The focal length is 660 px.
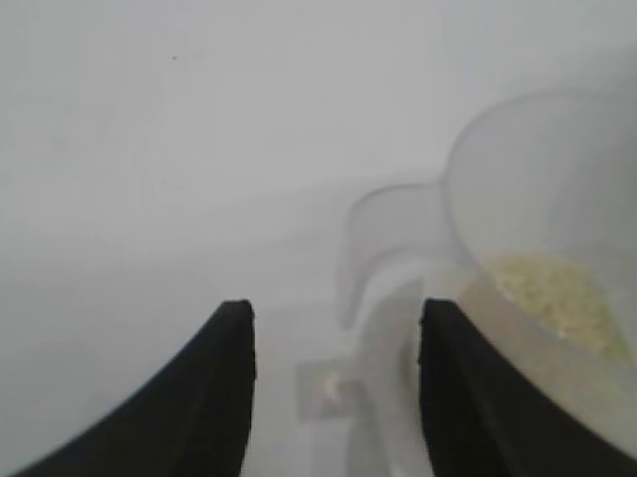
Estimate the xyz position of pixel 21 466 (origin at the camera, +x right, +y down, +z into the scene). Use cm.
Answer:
(-7.1, 5.4, 16.6)

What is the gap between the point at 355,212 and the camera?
0.743 feet

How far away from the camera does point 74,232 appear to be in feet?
0.700

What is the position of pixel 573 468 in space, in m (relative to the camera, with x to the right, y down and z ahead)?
(0.027, 0.024, 0.072)

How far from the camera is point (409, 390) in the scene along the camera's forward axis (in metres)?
0.185

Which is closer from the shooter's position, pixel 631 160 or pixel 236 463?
pixel 236 463

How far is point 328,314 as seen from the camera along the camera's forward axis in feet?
0.653

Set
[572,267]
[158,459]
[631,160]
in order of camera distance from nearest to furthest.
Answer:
[158,459]
[572,267]
[631,160]

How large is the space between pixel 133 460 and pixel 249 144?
0.182m

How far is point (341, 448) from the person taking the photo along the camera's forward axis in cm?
17.3

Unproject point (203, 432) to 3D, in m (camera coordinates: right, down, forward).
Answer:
(-0.014, 0.024, 0.083)

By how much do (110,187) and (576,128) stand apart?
0.180 metres

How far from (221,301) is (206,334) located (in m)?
0.095

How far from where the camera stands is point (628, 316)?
8.07 inches

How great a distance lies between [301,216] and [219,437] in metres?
0.135

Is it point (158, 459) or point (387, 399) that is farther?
point (387, 399)

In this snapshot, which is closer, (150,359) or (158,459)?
(158,459)

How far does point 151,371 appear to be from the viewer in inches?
7.25

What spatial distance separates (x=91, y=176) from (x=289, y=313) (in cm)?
8.7

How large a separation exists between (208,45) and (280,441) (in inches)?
7.06

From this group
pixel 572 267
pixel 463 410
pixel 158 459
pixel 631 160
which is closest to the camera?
pixel 158 459

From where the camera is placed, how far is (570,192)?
0.784 feet

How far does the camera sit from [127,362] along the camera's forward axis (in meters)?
0.185
